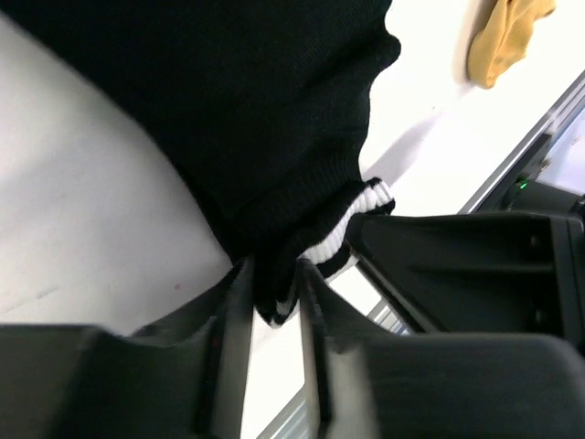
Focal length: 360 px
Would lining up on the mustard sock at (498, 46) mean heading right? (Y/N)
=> Y
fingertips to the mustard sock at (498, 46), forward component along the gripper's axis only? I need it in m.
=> About 0.122 m along the axis.
